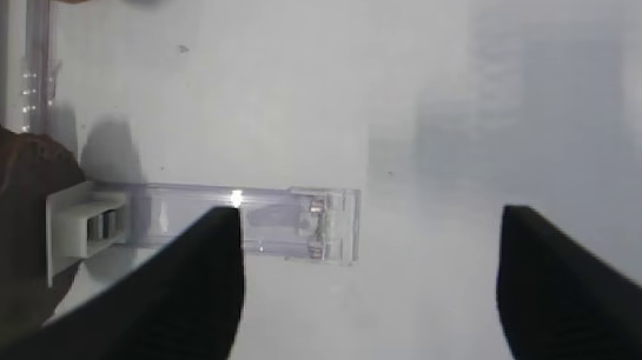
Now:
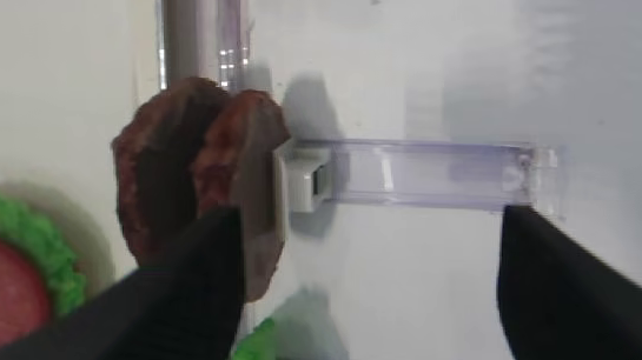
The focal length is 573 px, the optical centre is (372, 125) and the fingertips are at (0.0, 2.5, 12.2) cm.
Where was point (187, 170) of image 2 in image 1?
out of view
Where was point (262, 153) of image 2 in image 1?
[33, 198]
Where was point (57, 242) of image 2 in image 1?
out of view
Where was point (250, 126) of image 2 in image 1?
[8, 171]
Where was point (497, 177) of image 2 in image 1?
[294, 222]
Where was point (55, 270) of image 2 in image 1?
out of view
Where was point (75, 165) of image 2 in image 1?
out of view
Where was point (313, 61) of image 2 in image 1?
[120, 105]
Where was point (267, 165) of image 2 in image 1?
[41, 209]
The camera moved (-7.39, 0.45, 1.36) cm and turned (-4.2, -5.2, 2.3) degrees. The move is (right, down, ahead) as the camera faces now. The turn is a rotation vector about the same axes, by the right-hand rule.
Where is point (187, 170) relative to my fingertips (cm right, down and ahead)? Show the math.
Match in image 1: out of view, so can't triangulate
Depth ≈ 24.3 cm
Right of the camera = (x − centre x) × depth / focal length = (187 − 372) × 24.3 / 573 = -7.8 cm
Down from the camera = (y − centre y) × depth / focal length = (170 − 125) × 24.3 / 573 = 1.9 cm
From the fingertips = (right, down, depth) − fingertips = (-7.8, 1.9, 24.3) − (0.0, 2.5, 12.2) = (-7.8, -0.6, 12.1) cm
If I closed now, would that point be between the fingertips? no
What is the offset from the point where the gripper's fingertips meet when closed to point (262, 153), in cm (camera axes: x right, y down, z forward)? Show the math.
Match in image 1: (33, 198)
Lens distortion: small
With the camera's turn undone = (33, 198) rotated by (4.2, 5.2, -2.3) degrees = (104, 165)
Parallax in x = 104 − 262 = -158 px
Pixels from centre = 104 − 372 = -268 px
Depth = (focal length × move right − pixels from centre × move ahead) / parallax = (573 × (-7.39) − (-268) × 1.36) / (-158) = (-4234.47 − (-364.48)) / (-158) = -3869.99 / (-158) = 24.5 cm
Right of the camera = (x − centre x) × depth / focal length = (262 − 372) × 24.5 / 573 = -4.7 cm
Down from the camera = (y − centre y) × depth / focal length = (153 − 125) × 24.5 / 573 = 1.2 cm
From the fingertips = (right, down, depth) − fingertips = (-4.7, 1.2, 24.5) − (0.0, 2.5, 12.2) = (-4.7, -1.3, 12.3) cm
If I closed now, would that point be between the fingertips? no
